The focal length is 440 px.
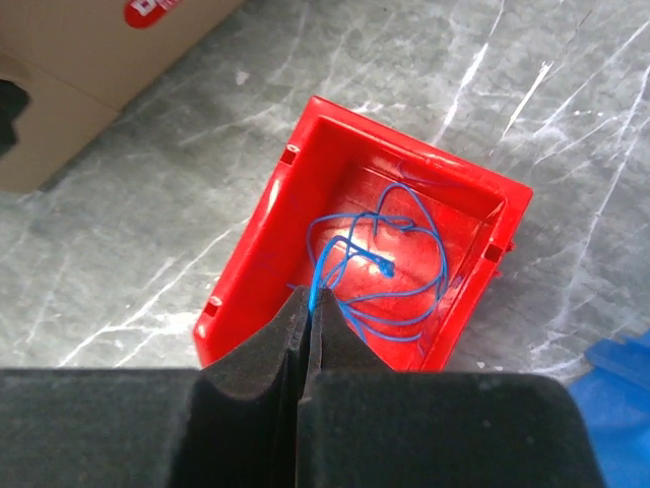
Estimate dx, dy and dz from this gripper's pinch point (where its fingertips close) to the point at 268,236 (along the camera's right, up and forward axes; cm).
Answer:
(-2.6, 2.2, 8.6)

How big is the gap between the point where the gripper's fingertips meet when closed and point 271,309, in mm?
147

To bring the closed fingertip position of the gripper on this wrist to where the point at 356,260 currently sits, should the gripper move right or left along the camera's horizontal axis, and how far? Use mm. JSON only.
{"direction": "right", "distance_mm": 25}

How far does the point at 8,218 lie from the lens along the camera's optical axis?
361 mm

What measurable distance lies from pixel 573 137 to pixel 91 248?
1.146 feet

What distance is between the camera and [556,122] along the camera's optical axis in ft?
0.896

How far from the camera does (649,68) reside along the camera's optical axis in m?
0.263

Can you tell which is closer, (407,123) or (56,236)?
(407,123)

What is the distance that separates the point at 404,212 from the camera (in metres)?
0.286

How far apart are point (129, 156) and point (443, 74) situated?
0.239 m

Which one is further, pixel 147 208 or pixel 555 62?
pixel 147 208

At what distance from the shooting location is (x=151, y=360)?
1.059 feet

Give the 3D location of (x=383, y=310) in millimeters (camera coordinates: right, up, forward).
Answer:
(38, -43, 285)

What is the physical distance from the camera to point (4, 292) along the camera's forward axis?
0.357 metres

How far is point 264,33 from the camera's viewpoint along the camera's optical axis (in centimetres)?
32.2

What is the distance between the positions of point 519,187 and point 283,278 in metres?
0.150

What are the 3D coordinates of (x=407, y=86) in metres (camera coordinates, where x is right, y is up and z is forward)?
(0.056, 0.106, 0.296)

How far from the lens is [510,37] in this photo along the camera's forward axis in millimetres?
283

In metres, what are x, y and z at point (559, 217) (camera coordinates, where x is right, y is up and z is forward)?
(0.145, 0.017, 0.269)

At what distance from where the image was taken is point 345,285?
0.291 meters

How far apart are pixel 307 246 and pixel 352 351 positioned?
0.662 feet

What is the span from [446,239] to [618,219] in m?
0.102

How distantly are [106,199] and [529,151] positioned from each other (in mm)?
307

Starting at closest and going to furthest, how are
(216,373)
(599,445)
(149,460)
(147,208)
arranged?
(149,460)
(216,373)
(599,445)
(147,208)

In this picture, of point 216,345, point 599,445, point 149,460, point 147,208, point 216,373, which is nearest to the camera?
point 149,460

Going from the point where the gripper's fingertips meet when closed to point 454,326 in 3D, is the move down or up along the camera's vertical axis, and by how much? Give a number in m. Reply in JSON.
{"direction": "down", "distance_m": 0.021}

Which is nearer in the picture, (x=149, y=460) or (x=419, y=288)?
(x=149, y=460)
